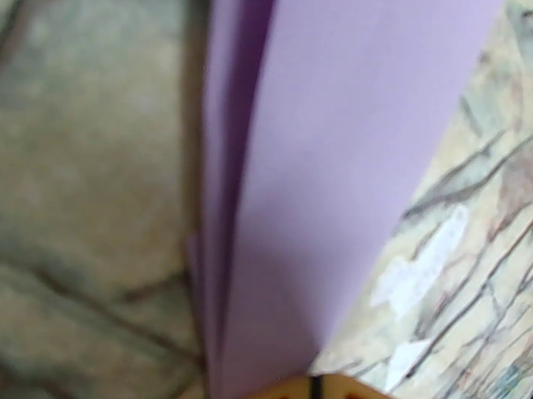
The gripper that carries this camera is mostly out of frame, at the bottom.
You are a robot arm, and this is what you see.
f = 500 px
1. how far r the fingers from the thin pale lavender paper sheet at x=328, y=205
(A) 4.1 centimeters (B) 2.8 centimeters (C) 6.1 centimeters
A
